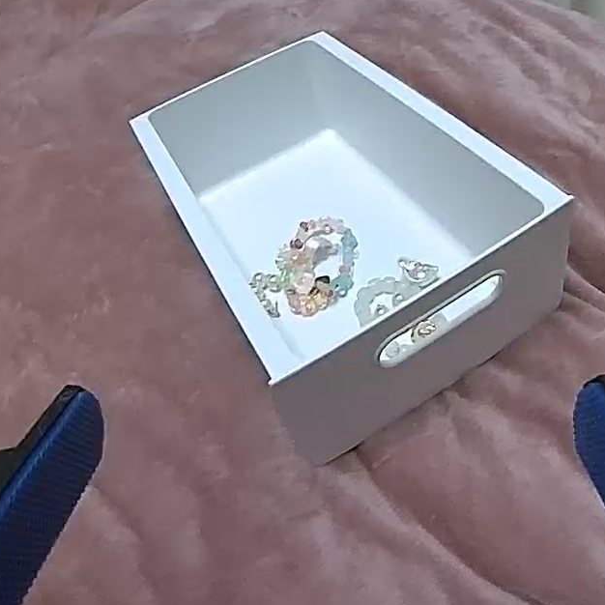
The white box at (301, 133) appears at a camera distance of 545 millimetres.
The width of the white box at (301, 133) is 180 millimetres.
